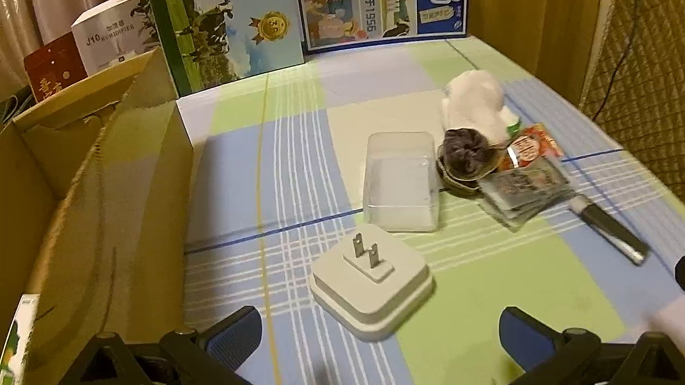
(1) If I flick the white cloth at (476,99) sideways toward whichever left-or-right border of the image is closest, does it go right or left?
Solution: right
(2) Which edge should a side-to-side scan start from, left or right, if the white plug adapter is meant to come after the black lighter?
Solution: right
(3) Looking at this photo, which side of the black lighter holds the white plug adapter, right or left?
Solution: left
